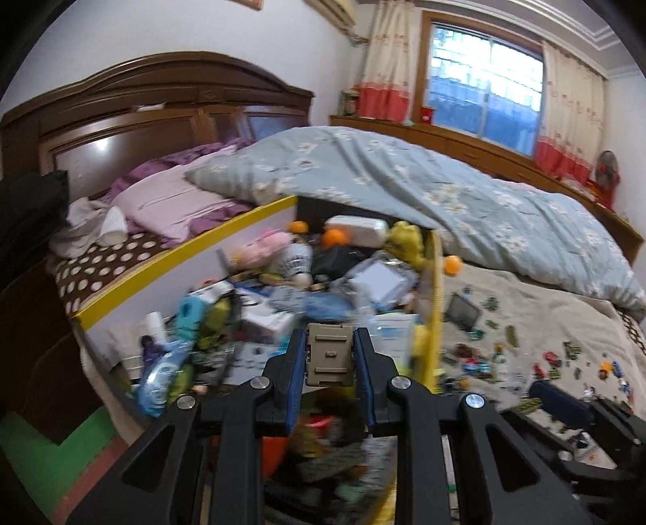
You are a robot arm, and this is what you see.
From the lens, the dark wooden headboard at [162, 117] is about 68.6 centimeters away.
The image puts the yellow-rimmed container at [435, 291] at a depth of 28.3 centimeters.
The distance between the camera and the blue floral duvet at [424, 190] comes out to 65.9 centimeters.
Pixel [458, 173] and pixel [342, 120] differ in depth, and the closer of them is pixel [458, 173].
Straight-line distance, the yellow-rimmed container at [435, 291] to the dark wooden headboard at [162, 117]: 110.6 centimeters.
